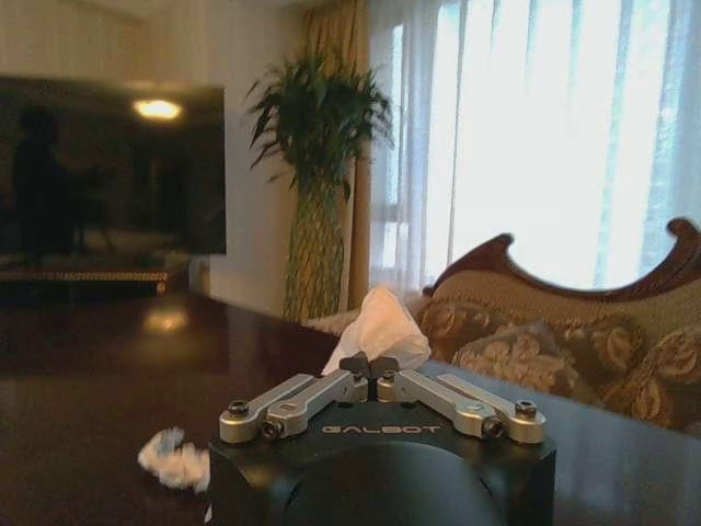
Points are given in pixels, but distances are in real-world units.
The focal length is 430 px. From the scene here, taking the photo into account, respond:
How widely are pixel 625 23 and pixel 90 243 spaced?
2.713 m

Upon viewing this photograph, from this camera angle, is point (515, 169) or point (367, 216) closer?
point (515, 169)

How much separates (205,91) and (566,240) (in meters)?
1.958

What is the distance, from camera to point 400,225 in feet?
8.642

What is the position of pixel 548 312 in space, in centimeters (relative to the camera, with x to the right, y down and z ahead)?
(68.2, 16.0, 144.2)

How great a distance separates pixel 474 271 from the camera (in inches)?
66.95

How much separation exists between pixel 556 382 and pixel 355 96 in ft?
4.938

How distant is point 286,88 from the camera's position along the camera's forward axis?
2.008 meters

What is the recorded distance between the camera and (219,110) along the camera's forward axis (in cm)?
226.2

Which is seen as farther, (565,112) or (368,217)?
(368,217)

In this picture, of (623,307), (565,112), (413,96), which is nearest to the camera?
(623,307)

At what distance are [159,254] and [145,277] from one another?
17.3 cm

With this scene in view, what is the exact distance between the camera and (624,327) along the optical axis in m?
1.224

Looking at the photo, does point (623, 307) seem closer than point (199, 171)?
Yes

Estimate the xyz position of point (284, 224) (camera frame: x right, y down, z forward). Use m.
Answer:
(-0.424, -0.285, 2.943)

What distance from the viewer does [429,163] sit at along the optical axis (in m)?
2.450

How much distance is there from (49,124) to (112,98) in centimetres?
32.7

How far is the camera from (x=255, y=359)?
0.515m

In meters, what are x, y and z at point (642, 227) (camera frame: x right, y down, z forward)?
(1.255, -0.162, 1.802)

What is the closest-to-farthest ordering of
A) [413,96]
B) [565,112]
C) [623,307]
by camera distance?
[623,307] < [565,112] < [413,96]

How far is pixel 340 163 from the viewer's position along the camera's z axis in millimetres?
2104

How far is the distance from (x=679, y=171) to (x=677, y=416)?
45.09 inches

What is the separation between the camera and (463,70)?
7.441ft
